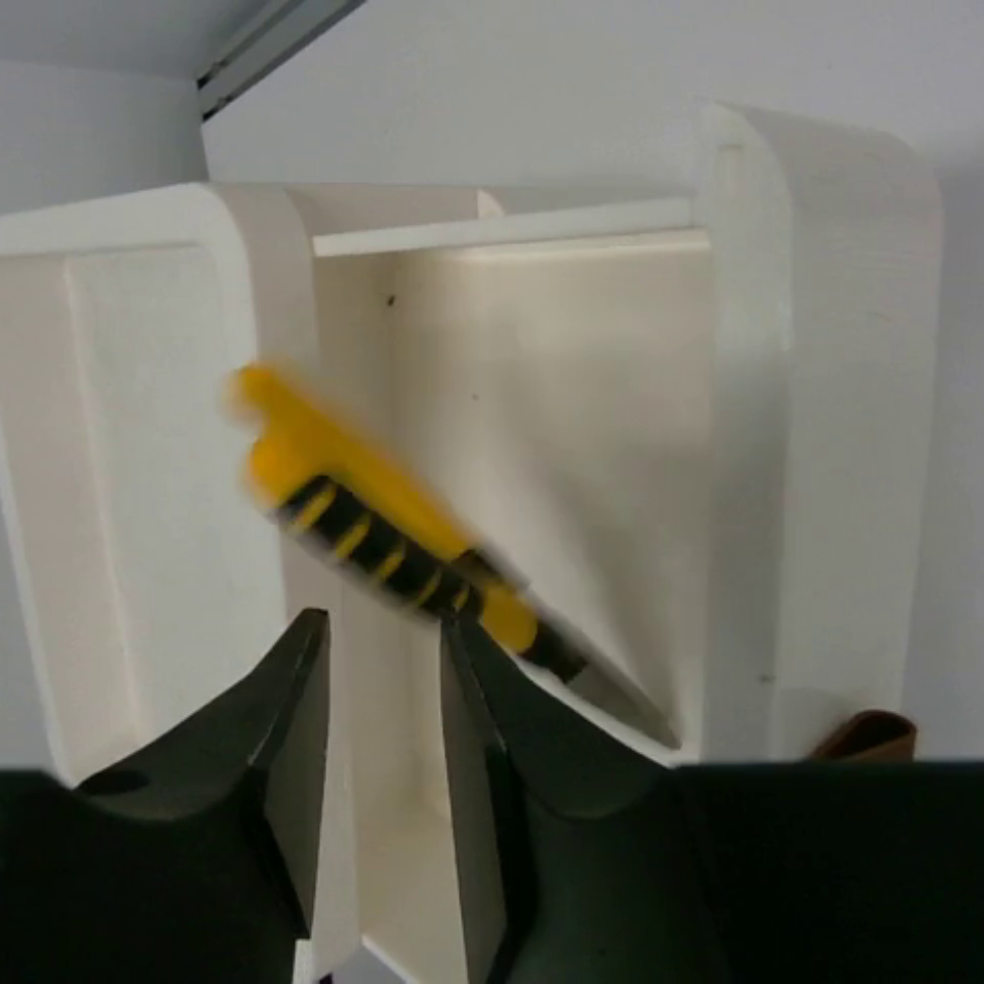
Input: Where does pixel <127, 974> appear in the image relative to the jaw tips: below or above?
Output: Below.
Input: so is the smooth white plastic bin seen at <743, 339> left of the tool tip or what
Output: Nope.
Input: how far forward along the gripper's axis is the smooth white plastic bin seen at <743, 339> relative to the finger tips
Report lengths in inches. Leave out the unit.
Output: 1.1
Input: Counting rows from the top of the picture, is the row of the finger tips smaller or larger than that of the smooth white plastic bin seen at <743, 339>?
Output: Larger.
